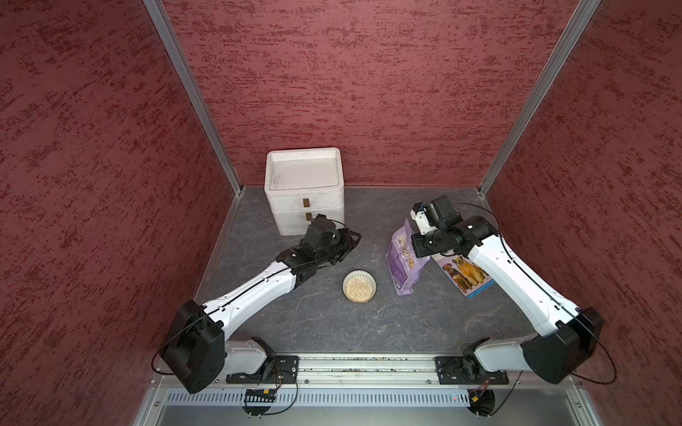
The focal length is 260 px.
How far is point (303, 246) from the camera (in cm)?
62.6
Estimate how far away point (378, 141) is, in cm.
106.1
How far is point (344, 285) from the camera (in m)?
0.871
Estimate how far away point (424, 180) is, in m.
1.245
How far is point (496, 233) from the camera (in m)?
0.520
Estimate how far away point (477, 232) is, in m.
0.523
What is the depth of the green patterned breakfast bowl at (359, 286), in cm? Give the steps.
Physical span ≈ 12.1 cm
Edges: (341, 286), (377, 286)
Span in the image = 377 - 341 = 36 px
Depth = focal length × physical span / span in the image = 260 × 12.1 / 36 = 87.4 cm
